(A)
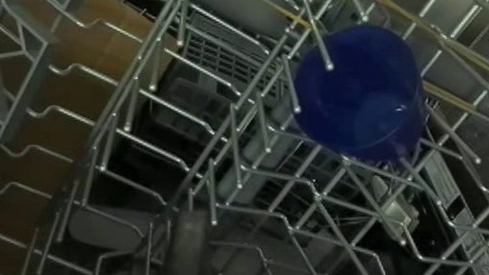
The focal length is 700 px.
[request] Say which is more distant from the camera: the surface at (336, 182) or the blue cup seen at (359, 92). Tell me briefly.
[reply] The surface at (336, 182).
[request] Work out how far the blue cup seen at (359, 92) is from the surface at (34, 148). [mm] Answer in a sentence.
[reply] They're about 232 mm apart.
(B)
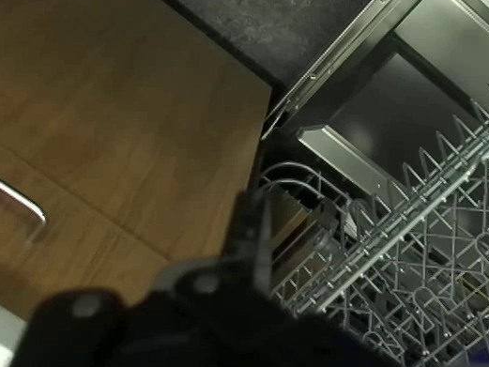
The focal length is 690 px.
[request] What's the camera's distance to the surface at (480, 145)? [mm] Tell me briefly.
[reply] Looks like 562 mm.
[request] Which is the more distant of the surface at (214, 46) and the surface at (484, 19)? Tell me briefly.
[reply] the surface at (214, 46)
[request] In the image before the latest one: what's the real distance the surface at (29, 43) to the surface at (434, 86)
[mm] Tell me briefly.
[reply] Roughly 290 mm.
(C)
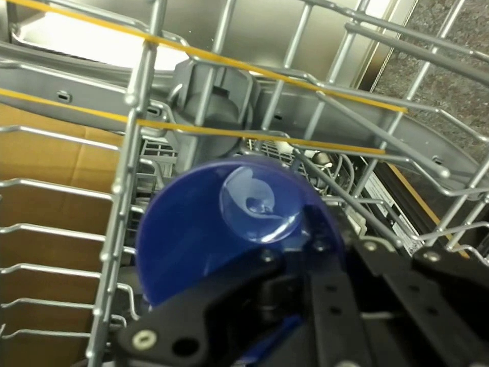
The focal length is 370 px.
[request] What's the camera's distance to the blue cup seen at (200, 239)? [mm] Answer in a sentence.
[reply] It's about 173 mm away.
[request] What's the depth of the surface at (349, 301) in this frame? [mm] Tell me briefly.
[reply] Looks like 91 mm.
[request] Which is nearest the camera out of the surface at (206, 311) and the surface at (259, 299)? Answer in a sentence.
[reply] The surface at (206, 311) is nearer.
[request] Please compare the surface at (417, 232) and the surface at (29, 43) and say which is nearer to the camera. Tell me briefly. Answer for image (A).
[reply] Going with the surface at (29, 43).
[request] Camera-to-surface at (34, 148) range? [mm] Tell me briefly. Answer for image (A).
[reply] Maybe 492 mm.
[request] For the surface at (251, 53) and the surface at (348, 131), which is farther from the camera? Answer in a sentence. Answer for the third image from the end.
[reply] The surface at (251, 53) is the farther one.
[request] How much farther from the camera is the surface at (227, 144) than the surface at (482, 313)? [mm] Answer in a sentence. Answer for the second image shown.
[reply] Depth difference is 172 mm.
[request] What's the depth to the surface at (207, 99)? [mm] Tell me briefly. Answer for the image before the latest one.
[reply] 1007 mm or so.
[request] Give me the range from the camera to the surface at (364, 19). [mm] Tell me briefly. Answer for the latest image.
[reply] Close to 174 mm.
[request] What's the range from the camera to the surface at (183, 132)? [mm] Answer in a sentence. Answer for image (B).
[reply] It's roughly 886 mm from the lens.
